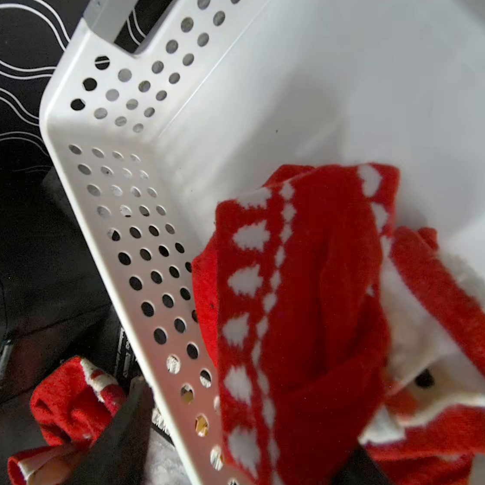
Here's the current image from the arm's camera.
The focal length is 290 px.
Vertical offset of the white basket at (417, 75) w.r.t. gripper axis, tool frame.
up by 9.0 centimeters

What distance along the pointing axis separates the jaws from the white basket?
roughly 10.2 centimeters

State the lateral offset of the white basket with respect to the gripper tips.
right by 9.4 centimeters

